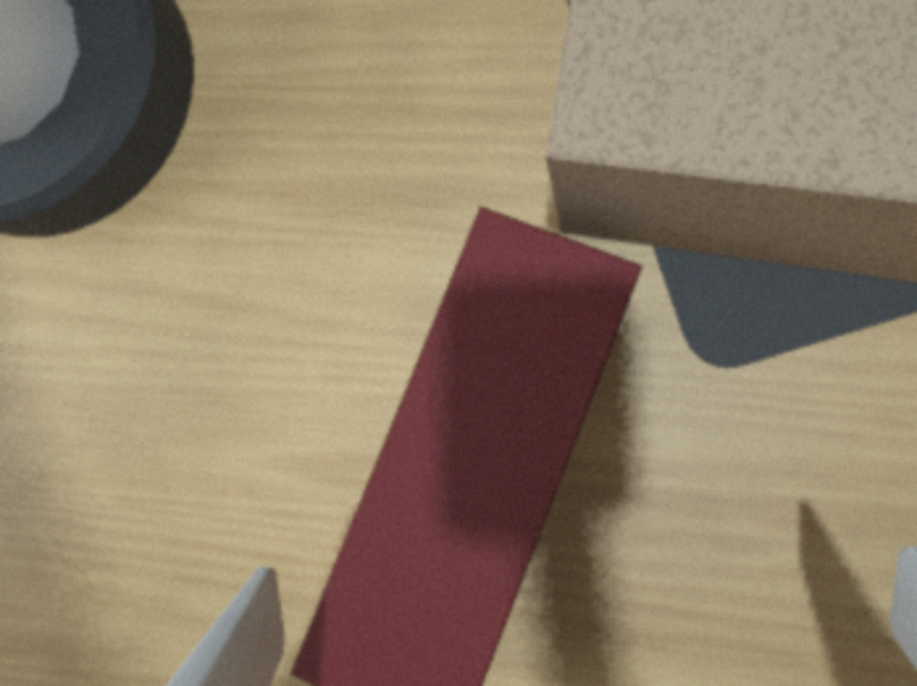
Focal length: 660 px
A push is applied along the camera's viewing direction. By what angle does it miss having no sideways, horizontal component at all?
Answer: approx. 12°
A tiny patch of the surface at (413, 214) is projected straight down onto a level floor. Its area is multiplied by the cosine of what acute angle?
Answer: approx. 0°
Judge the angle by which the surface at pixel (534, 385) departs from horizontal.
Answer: approx. 0°
